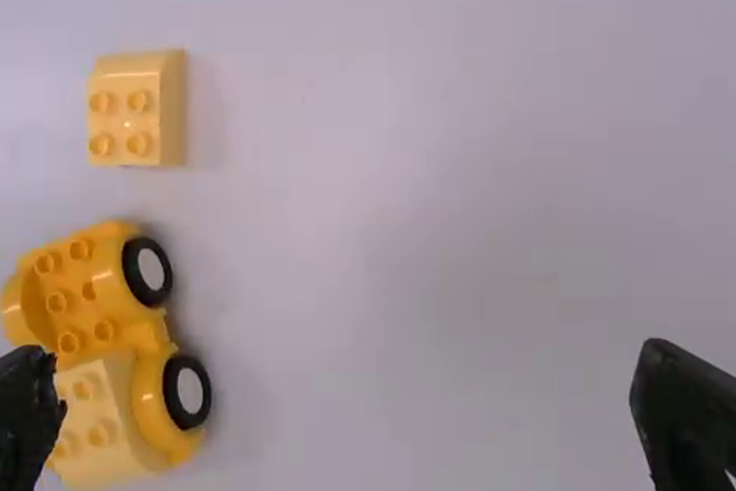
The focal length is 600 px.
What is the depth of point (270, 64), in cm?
23.6
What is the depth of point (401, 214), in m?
0.222
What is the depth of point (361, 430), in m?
0.223
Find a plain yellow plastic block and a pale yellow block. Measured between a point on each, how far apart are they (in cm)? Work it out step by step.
Plain yellow plastic block: pixel (136, 90), depth ~ 22.8 cm
Pale yellow block: pixel (102, 449), depth ~ 20.8 cm
Gap in the image plane ~ 12.8 cm
Depth gap = 22.8 - 20.8 = 2.0 cm
Total distance = sqrt(gap in the image plane**2 + depth gap**2) = sqrt(12.8**2 + 2.0**2) = 13.0 cm
